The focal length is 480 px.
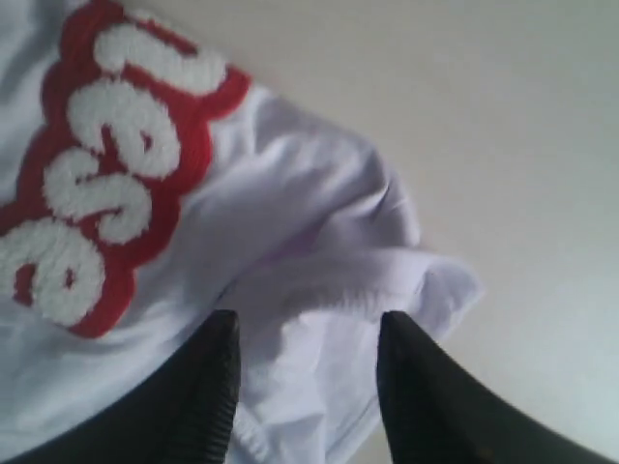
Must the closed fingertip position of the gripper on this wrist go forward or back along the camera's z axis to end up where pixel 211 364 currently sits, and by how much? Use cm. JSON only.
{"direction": "back", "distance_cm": 3.1}

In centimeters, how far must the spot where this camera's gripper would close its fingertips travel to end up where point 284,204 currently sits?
11.9

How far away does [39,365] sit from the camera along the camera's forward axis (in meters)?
0.219

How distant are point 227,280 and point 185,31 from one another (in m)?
0.117

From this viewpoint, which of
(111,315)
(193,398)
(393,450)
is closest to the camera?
(193,398)

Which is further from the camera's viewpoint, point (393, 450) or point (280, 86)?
point (280, 86)

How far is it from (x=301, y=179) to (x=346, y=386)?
0.106 metres

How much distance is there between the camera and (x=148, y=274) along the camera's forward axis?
0.225 metres

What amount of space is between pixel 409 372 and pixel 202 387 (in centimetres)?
3.9

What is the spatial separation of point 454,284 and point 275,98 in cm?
13.5

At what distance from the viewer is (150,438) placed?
0.216ft

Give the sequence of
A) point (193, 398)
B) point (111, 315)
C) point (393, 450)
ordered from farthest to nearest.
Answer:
point (111, 315) > point (393, 450) > point (193, 398)

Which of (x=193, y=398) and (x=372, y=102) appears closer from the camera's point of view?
(x=193, y=398)

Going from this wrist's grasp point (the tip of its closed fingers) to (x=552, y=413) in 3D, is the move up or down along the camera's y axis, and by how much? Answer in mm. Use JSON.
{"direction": "down", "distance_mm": 82}

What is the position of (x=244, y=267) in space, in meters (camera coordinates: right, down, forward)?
(-0.031, 0.026, 0.231)

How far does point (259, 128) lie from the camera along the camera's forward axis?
0.226 m

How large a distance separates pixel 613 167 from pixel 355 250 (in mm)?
155

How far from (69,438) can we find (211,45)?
0.625 feet

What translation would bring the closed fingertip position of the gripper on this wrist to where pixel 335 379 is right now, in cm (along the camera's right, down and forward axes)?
(1.4, 5.0, 11.7)

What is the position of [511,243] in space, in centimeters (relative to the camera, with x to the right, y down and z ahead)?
(11.0, 1.6, 26.1)

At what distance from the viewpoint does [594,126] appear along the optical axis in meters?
0.261

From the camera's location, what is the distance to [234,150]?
0.732 feet

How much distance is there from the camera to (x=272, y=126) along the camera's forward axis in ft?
0.745

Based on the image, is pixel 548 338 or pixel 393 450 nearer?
pixel 393 450

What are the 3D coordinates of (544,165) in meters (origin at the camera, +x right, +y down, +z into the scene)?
(0.127, -0.026, 0.259)

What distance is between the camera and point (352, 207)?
0.237m

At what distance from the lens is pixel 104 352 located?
0.222m
